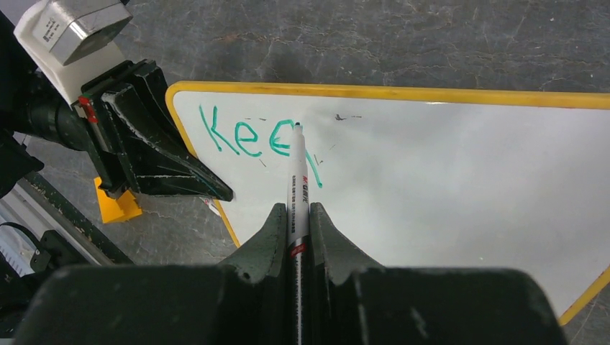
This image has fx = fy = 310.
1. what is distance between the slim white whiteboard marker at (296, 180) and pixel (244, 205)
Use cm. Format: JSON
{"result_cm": 15.0}
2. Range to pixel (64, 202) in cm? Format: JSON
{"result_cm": 48.9}
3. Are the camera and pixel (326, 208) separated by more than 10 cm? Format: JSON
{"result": true}
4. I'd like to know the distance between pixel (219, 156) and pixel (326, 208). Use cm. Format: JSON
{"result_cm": 9.5}
